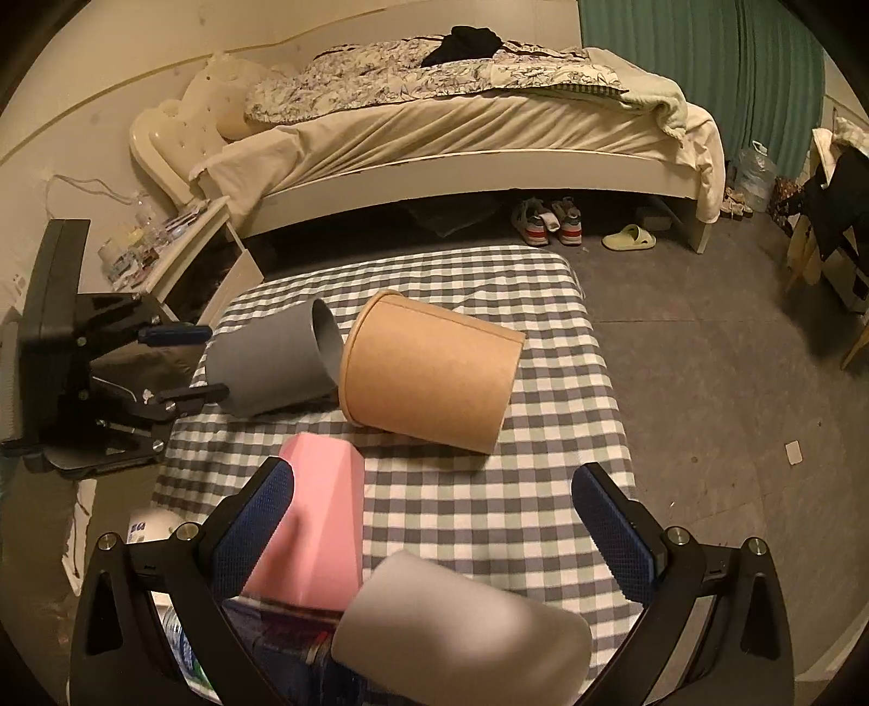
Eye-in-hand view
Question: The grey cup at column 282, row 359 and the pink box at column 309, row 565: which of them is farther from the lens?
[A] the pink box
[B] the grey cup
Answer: B

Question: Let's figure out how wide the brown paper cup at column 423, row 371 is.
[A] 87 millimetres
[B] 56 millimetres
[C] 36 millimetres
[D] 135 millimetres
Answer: A

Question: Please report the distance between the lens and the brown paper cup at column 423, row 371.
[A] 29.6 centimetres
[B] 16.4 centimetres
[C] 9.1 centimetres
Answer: B

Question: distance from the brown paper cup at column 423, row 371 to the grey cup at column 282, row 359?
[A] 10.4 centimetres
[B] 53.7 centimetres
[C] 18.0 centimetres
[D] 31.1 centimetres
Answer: A

